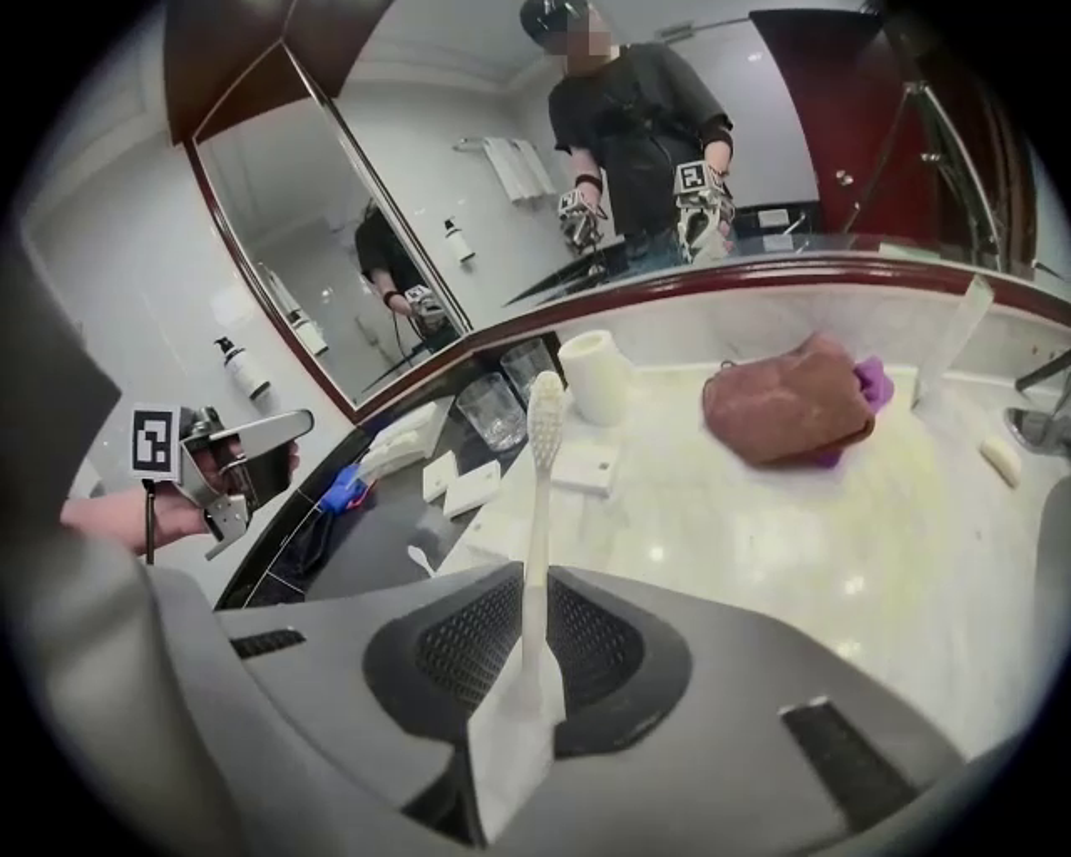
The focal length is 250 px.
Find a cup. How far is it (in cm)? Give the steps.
Position in the image: (489, 402)
Edge pixels: (474, 427), (516, 399)
Size in the image = √((516 − 474)² + (427 − 399)²) = 50 px
Real size ≈ 7.2 cm
Distance from the camera = focal length × real size ÷ size in the image = 250 × 7.2 ÷ 50 = 36.0 cm
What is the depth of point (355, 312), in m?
1.39
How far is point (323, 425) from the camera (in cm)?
53.8
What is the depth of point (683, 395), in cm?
28.8
